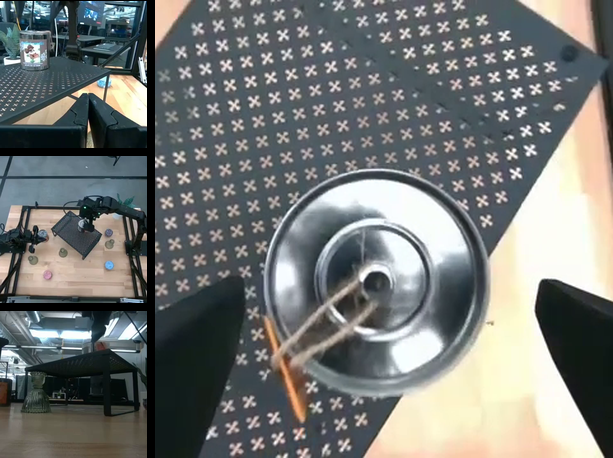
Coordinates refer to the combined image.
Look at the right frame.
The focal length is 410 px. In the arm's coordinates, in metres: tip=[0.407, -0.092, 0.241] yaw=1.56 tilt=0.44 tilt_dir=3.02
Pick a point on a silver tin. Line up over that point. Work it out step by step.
Silver tin: at (374, 280)
Where the gripper would land: (384, 291)
Offset right in the image ≈ -0.004 m
Offset up in the image ≈ 0.004 m
Image right, in the arm's axes = (cos(yaw), sin(yaw)) = (cos(1.56), sin(1.56)) = (0.011, 1.000)
Image up, in the arm's axes = (-sin(yaw), cos(yaw)) = (-1.000, 0.011)
Move = offset right * image right + offset up * image up = -0.004 * (0.011, 1.000) + 0.004 * (-1.000, 0.011) = (-0.004, -0.004) m
Target = tip + move = (0.407, -0.092) + (-0.004, -0.004) = (0.403, -0.096) m
Distance to move = sqrt((-0.004)^2 + (-0.004)^2) = 0.006 m
Lined up before the move (within 0.02 m)? 0.006 < 0.02, so yes
